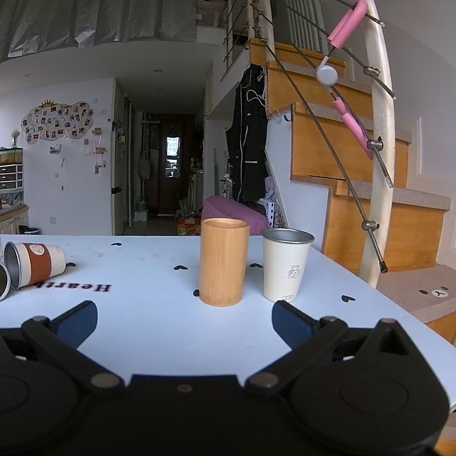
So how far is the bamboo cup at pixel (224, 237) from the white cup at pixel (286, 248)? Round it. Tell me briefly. Straight line: 9 cm.
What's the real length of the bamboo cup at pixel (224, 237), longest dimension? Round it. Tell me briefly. Approximately 13 cm.
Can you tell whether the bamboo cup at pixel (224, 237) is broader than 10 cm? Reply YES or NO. NO
